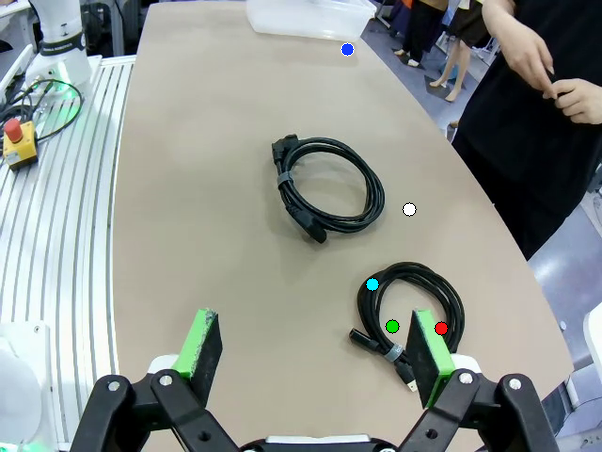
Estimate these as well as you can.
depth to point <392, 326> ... 0.372 m
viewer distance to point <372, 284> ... 0.380 m
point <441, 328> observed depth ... 0.384 m
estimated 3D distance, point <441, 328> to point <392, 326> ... 0.069 m
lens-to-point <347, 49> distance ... 0.788 m
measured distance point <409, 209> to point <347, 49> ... 0.536 m
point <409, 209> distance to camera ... 0.488 m
